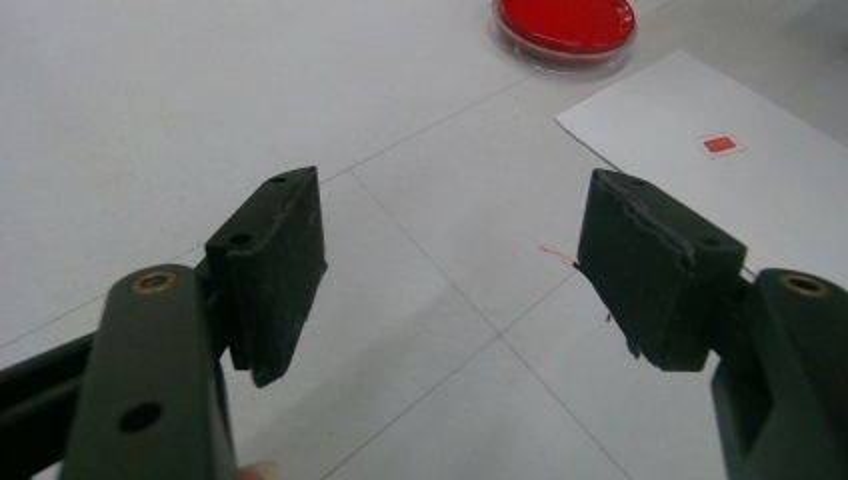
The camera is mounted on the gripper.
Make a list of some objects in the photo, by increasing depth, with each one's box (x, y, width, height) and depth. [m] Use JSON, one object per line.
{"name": "white paper sheet", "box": [556, 52, 292, 236], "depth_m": 0.194}
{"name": "red petri dish", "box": [494, 0, 142, 68], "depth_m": 0.225}

